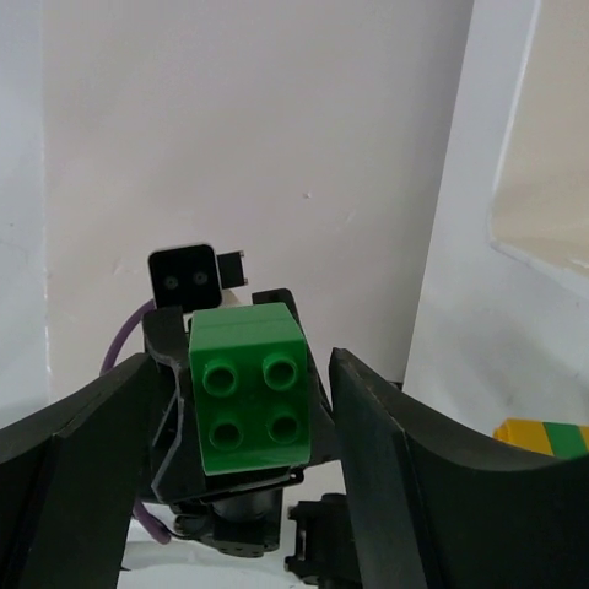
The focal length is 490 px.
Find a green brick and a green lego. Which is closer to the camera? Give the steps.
Green brick: at (566, 438), depth: about 24.9 cm
Green lego: at (247, 350), depth: about 13.2 cm
Depths: 13.2 < 24.9
Closer to the camera: green lego
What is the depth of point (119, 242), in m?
0.71
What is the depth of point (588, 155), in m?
0.23
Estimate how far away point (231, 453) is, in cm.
14.0
